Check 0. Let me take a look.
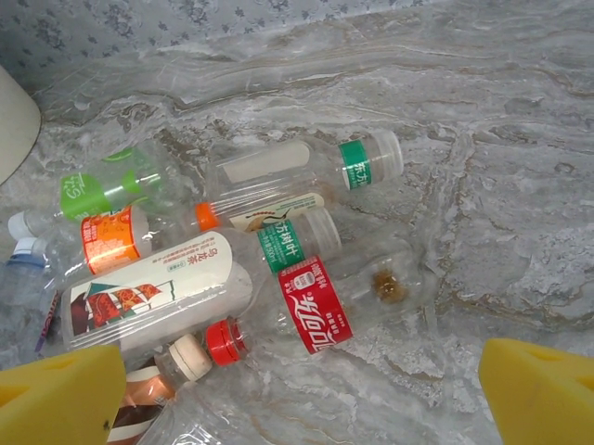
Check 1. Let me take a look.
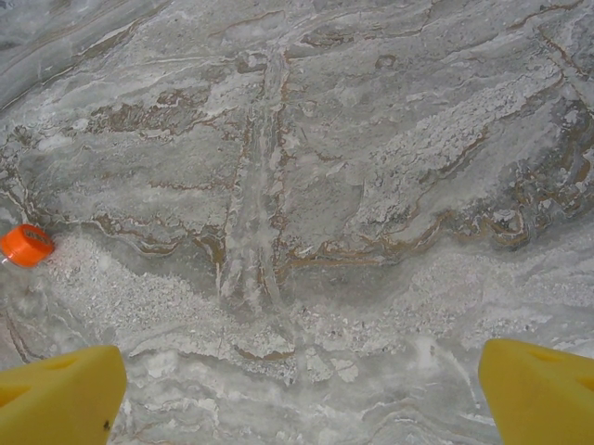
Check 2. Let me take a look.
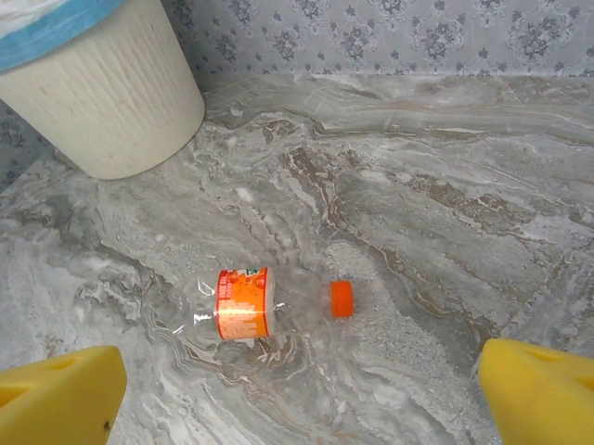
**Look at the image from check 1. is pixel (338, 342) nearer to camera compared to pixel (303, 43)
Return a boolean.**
True

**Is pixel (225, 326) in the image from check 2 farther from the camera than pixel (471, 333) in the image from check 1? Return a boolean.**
True

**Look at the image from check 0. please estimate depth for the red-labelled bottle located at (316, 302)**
22.6 cm.

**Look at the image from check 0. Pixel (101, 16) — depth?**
50.4 cm.

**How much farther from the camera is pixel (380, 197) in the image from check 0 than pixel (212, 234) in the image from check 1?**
6.6 cm.

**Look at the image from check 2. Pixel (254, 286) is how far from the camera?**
29.2 cm.

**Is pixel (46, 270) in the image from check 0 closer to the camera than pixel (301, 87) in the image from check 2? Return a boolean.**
True

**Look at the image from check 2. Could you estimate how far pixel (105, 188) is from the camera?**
52.2 cm.

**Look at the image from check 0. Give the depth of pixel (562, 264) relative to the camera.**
26.5 cm.

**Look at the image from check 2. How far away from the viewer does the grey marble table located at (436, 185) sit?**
37.8 cm.

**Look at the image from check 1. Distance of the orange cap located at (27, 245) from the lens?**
26.6 cm.

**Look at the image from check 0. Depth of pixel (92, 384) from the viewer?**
8.1 cm.

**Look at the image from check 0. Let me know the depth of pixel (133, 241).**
29.6 cm.

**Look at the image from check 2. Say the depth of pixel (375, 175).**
40.8 cm.

